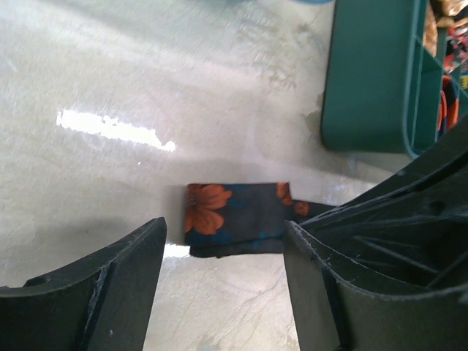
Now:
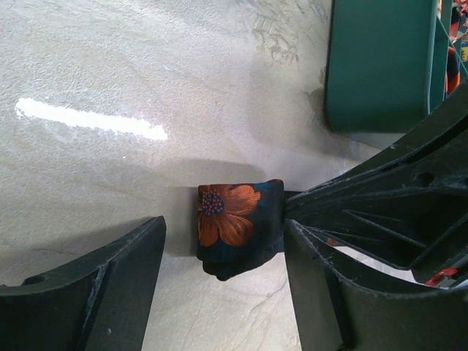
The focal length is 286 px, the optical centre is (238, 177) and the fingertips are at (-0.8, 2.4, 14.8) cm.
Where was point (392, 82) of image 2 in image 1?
[376, 109]
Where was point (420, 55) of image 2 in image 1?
[398, 86]
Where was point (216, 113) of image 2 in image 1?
[217, 131]
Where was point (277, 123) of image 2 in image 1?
[273, 141]
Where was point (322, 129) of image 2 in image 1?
[318, 147]
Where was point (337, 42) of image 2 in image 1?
[334, 70]
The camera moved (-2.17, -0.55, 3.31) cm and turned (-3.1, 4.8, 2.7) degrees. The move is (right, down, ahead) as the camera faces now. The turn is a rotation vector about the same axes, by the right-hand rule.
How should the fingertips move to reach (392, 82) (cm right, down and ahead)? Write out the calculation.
In image 1: (376, 109)
Lens distortion: small
Corrected for the turn = (376, 109) rotated by (3.1, -4.8, -2.7) degrees = (346, 89)
Parallax in x = 346 - 392 = -46 px
Pixels from centre = 346 - 238 = 108 px
Depth = (focal length * move right - pixels from centre * move ahead) / parallax = (286 * (-2.17) - 108 * 3.31) / (-46) = (-620.62 - 357.48) / (-46) = -978.1 / (-46) = 21.3 cm
Right of the camera: about 11.6 cm
Down from the camera: about -7.2 cm
From the fingertips = (right, down, depth) - fingertips = (11.6, -7.2, 21.3) - (-0.8, 2.4, 14.8) = (12.4, -9.6, 6.5) cm
Between the fingers? no
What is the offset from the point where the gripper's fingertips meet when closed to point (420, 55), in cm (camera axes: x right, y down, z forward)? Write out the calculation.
In image 1: (398, 86)
Lens distortion: small
Corrected for the turn = (398, 86) rotated by (3.1, -4.8, -2.7) degrees = (366, 66)
Parallax in x = 366 - 420 = -54 px
Pixels from centre = 366 - 238 = 128 px
Depth = (focal length * move right - pixels from centre * move ahead) / parallax = (286 * (-2.17) - 128 * 3.31) / (-54) = (-620.62 - 423.68) / (-54) = -1044.3 / (-54) = 19.3 cm
Right of the camera: about 12.5 cm
Down from the camera: about -8.4 cm
From the fingertips = (right, down, depth) - fingertips = (12.5, -8.4, 19.3) - (-0.8, 2.4, 14.8) = (13.3, -10.8, 4.5) cm
Between the fingers? no
